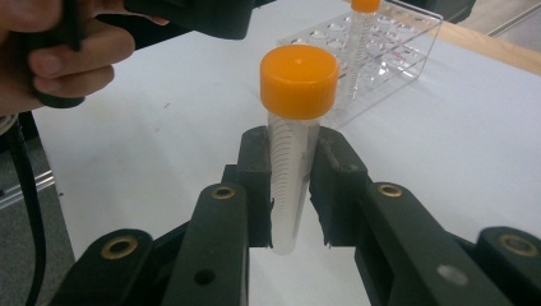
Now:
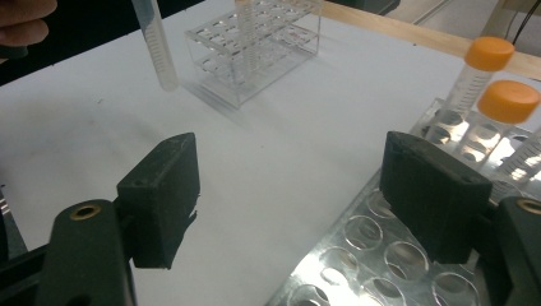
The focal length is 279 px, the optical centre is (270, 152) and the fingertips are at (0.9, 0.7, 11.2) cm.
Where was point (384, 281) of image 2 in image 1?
out of view
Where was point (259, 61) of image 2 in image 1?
[358, 85]
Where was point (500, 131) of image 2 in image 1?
out of view
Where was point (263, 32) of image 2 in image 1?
[374, 52]
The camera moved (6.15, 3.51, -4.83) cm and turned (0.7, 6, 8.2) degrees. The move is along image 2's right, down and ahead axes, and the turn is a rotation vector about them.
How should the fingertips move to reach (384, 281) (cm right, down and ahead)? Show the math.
Match in image 1: out of view, so can't triangulate
Depth ≈ 12.9 cm
Right of the camera = (x − centre x) × depth ÷ focal length = (384 − 270) × 12.9 ÷ 279 = 5.3 cm
Down from the camera = (y − centre y) × depth ÷ focal length = (281 − 152) × 12.9 ÷ 279 = 6.0 cm
Offset = (right, down, depth) − fingertips = (5.3, 6.0, 12.9) − (0.9, 0.7, 11.2) = (4.4, 5.3, 1.7) cm
Would the fingertips close on that exact spot? no
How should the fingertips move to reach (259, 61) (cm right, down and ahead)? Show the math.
Match in image 1: (358, 85)
Lens distortion: small
Corrected for the turn = (358, 85) rotated by (-0.7, -6, -8.2) degrees = (317, 81)
Shift in x = 317 − 259 = 58 px
Pixels from centre = 317 − 270 = 47 px
Depth = (focal length × move right − pixels from centre × move ahead) ÷ shift = (279 × 6.15 − 47 × (-4.83)) ÷ 58 = (1715.85 − (-227.01)) ÷ 58 = 1942.86 ÷ 58 = 33.5 cm
Right of the camera = (x − centre x) × depth ÷ focal length = (259 − 270) × 33.5 ÷ 279 = -1.3 cm
Down from the camera = (y − centre y) × depth ÷ focal length = (61 − 152) × 33.5 ÷ 279 = -10.9 cm
Offset = (right, down, depth) − fingertips = (-1.3, -10.9, 33.5) − (0.9, 0.7, 11.2) = (-2.2, -11.6, 22.3) cm
Would the fingertips close on that exact spot? no
